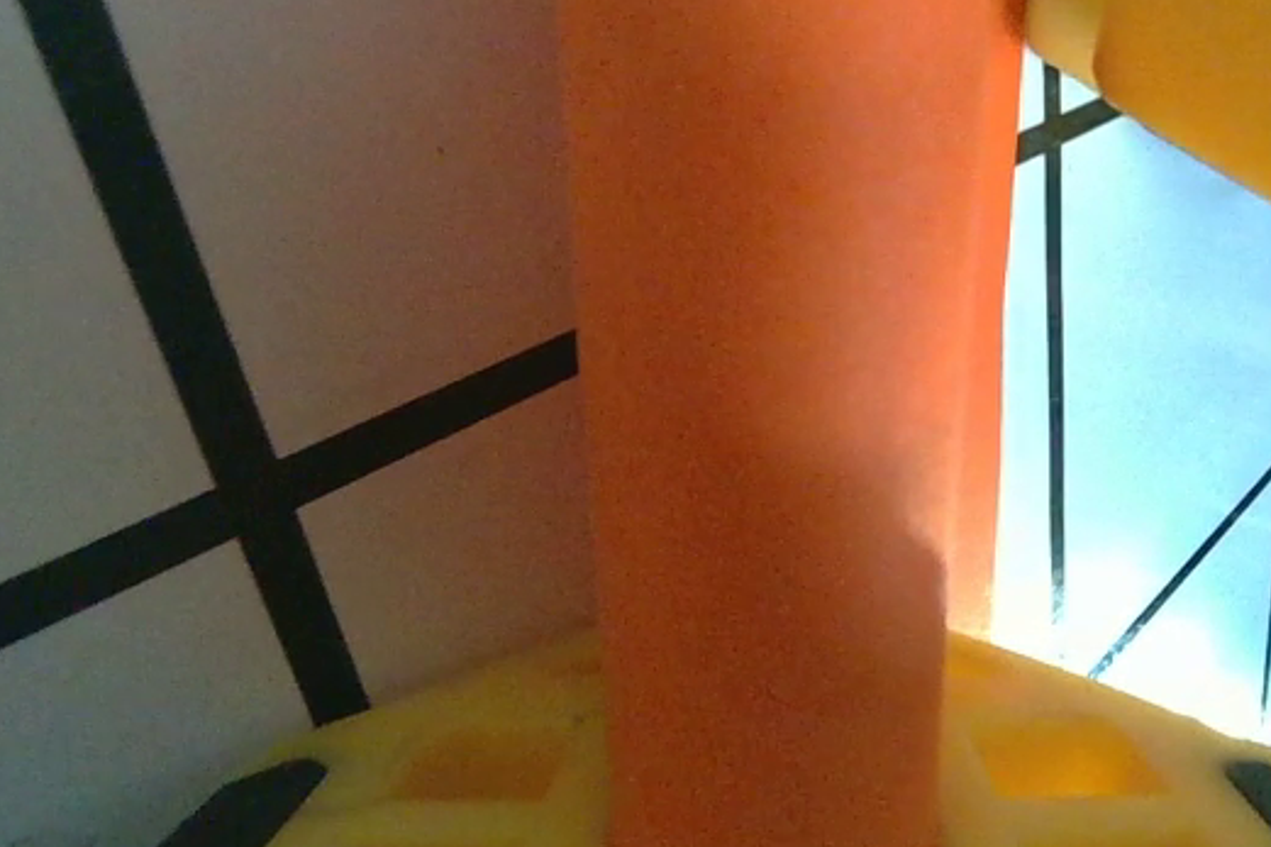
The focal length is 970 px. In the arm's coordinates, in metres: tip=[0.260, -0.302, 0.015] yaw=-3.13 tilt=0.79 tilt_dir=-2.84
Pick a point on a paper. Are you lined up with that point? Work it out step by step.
Paper: at (769, 255)
Spot straight below the gripper: (713, 627)
Error right in the picture ≈ -0.024 m, after correcting for the viewing angle (in raw pixels, the point is right of the landing spot)
Error up in the picture ≈ 0.047 m
Picture right, in the arm's axes = (cos(yaw), sin(yaw)) = (cos(-3.13), sin(-3.13)) = (-1.000, -0.012)
Picture up, in the arm's axes = (-sin(yaw), cos(yaw)) = (0.012, -1.000)
Move = error right * picture right + error up * picture up = -0.024 * (-1.000, -0.012) + 0.047 * (0.012, -1.000) = (0.025, -0.047) m
Goal = tip + move = (0.260, -0.302) + (0.025, -0.047) = (0.285, -0.349) m
Length of the move = sqrt(0.025^2 + (-0.047)^2) = 0.053 m
Lined up (within 0.02 m)? 0.053 >= 0.02, so no
